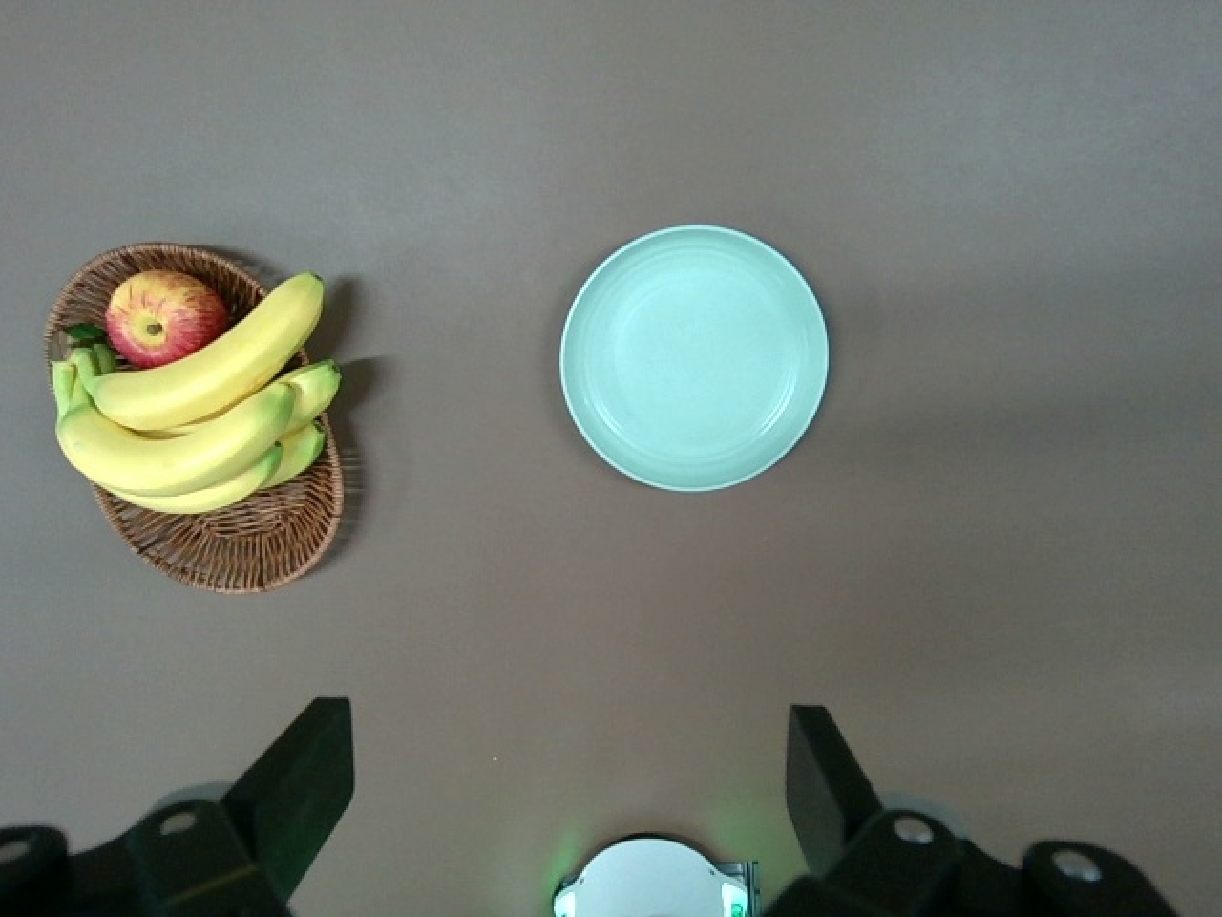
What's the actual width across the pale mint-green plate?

about 201 mm

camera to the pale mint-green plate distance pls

about 573 mm

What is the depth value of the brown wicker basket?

about 619 mm

